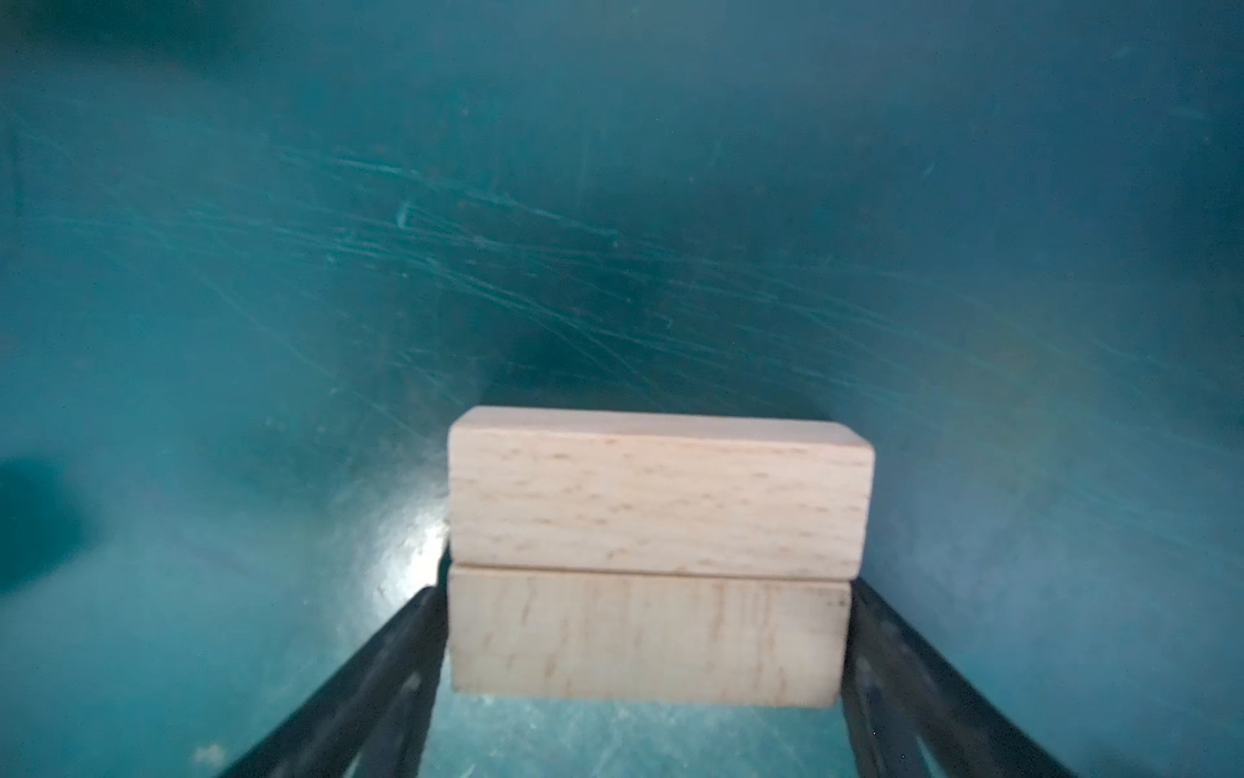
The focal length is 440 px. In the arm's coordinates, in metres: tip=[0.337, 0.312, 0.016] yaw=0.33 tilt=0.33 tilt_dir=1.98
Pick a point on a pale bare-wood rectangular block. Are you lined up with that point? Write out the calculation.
Pale bare-wood rectangular block: pixel (602, 636)
Where the gripper would land: (620, 608)
Gap right in the picture ≈ -0.003 m
Gap up in the picture ≈ 0.003 m
Picture right, in the arm's axes = (cos(yaw), sin(yaw)) = (cos(0.33), sin(0.33)) = (0.946, 0.324)
Picture up, in the arm's axes = (-sin(yaw), cos(yaw)) = (-0.324, 0.946)
Move = gap right · picture right + gap up · picture up = -0.003 · (0.946, 0.324) + 0.003 · (-0.324, 0.946) = (-0.004, 0.002) m
Goal = tip + move = (0.337, 0.312) + (-0.004, 0.002) = (0.333, 0.314) m
Distance to move = √((-0.004)² + 0.002²) = 0.004 m
Lined up (within 0.02 m)? 0.004 < 0.02, so yes
